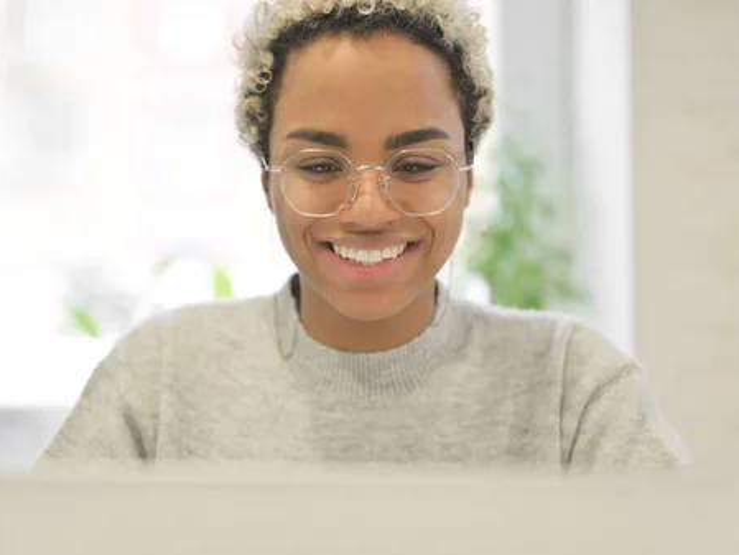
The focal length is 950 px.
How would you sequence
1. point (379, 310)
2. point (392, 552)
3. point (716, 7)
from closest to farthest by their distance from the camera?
point (392, 552) < point (379, 310) < point (716, 7)

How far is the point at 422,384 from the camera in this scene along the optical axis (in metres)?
1.03

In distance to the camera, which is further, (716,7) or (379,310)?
(716,7)

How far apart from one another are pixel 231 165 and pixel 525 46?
0.71 metres

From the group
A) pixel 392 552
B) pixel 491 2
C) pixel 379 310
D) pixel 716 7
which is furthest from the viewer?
pixel 491 2

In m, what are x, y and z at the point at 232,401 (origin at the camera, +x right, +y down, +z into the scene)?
(-0.15, 0.14, 1.04)

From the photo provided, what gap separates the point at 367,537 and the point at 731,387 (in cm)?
159

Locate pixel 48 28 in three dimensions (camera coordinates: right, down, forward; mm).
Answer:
(-735, -569, 2151)

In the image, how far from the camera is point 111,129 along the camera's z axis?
2.16 m

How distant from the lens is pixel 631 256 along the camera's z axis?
1819 millimetres

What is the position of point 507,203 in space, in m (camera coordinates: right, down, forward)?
(0.28, -0.15, 1.98)

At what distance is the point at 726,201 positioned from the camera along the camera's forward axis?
1.80 metres

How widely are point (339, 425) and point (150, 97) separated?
138 centimetres

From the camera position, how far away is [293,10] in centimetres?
93

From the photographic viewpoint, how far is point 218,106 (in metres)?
2.19

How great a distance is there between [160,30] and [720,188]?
1.26m

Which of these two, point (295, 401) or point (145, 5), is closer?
point (295, 401)

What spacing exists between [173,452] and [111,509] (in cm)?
66

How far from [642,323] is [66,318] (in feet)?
4.11

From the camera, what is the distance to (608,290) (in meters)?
1.96

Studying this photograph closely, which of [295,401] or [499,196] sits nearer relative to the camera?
[295,401]

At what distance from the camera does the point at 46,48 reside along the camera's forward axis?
2151mm

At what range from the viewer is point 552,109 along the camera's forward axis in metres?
2.12
